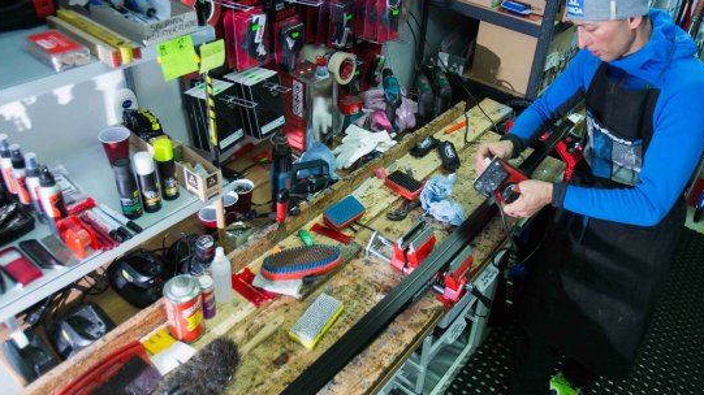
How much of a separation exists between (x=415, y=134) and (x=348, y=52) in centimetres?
55

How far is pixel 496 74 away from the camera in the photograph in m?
3.01

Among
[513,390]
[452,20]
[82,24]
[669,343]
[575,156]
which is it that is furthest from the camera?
[452,20]

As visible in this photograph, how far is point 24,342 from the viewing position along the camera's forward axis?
1538mm

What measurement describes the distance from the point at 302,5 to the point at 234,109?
60 cm

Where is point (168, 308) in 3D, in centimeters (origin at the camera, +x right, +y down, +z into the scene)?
(-47, 29, 150)

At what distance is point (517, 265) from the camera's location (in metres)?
2.40

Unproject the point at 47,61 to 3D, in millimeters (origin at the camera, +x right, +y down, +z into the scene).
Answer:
(-623, -282, 1185)

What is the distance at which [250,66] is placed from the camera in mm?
2163

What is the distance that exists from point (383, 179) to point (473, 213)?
0.39 m

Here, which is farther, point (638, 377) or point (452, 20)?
point (452, 20)

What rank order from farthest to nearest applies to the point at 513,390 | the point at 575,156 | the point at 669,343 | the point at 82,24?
the point at 669,343 > the point at 513,390 > the point at 575,156 > the point at 82,24

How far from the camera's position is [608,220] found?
66.1 inches

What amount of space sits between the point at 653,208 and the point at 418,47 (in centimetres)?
201

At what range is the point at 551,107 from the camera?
198 centimetres

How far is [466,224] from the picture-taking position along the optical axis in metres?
1.92

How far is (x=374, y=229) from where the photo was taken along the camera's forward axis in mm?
1952

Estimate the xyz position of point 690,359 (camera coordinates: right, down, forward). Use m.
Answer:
(1.67, 0.80, 2.59)

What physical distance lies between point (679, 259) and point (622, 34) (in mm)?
2300

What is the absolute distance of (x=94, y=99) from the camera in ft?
6.14

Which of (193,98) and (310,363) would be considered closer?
(310,363)

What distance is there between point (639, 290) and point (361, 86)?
1684mm
